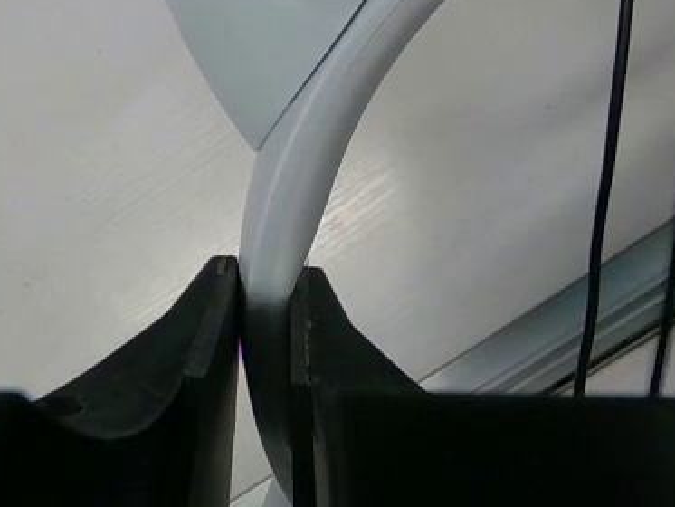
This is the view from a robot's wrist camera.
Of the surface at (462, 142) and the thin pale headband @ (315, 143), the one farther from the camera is the surface at (462, 142).
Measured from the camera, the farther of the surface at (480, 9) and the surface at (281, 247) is the surface at (480, 9).
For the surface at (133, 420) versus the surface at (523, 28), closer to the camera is the surface at (133, 420).
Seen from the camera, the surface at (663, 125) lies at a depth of 36.9 centimetres.
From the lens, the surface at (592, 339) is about 38.0 centimetres away.
